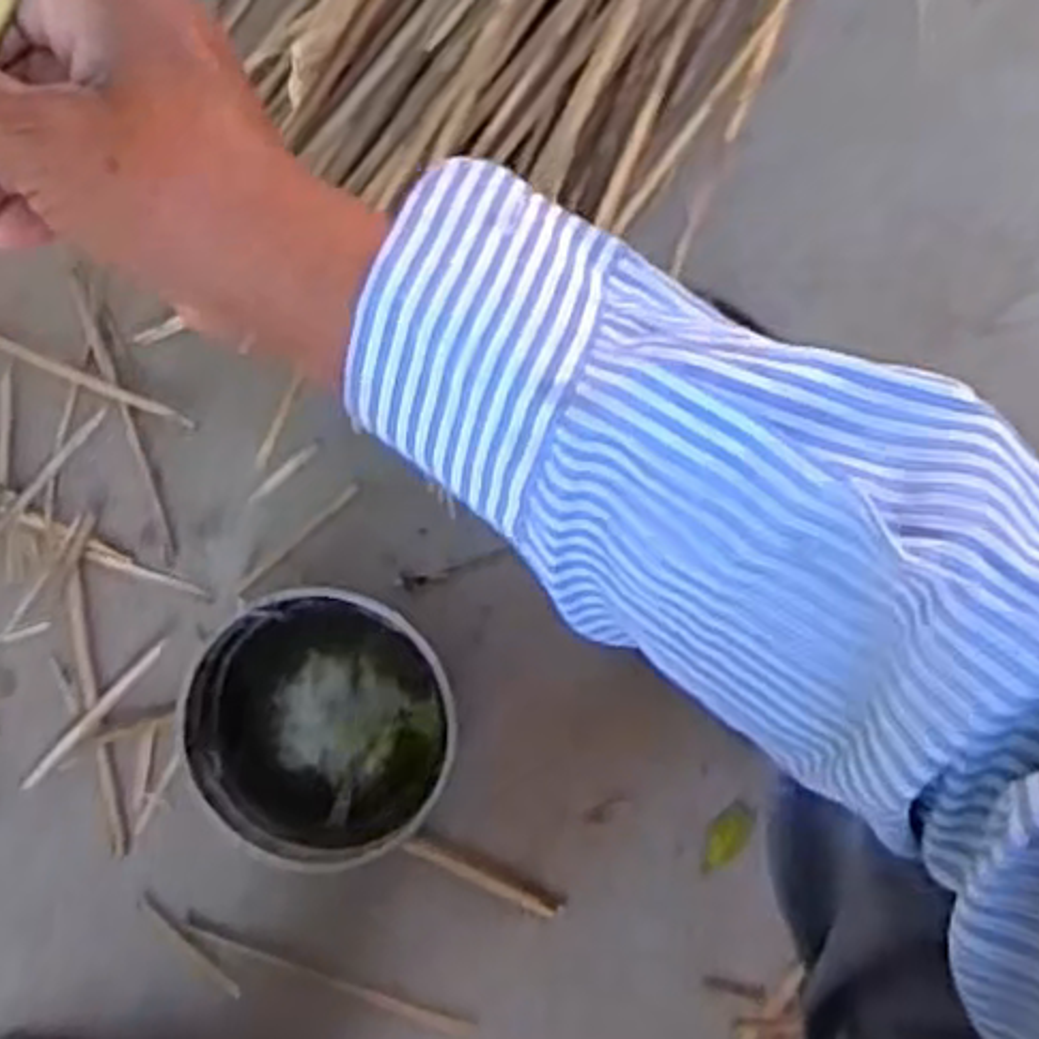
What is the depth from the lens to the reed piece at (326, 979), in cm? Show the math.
Edges: (183, 923), (473, 1031)
True size across the view ≈ 19.6 cm
Size in pixels = √((473 − 183)² + (1031 − 923)²) = 309 px
Focal length ≈ 1430 px
Distance from the camera = focal length × true size / size in pixels = 1430 × 19.6 / 309 = 90.7 cm
